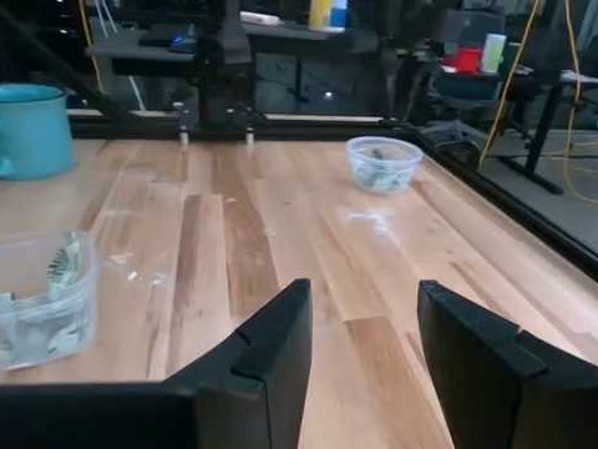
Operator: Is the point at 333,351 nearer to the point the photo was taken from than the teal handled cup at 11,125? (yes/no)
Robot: yes
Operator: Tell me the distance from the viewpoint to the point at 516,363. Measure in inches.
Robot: Maybe 2.4 in.
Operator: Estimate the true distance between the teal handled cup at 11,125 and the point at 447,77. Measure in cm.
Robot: 253.8 cm or so.
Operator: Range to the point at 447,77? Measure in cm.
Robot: The camera is 251.4 cm from the point at 447,77.
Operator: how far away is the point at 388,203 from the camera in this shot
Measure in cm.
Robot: Roughly 52.5 cm.
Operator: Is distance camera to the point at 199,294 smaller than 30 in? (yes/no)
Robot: yes
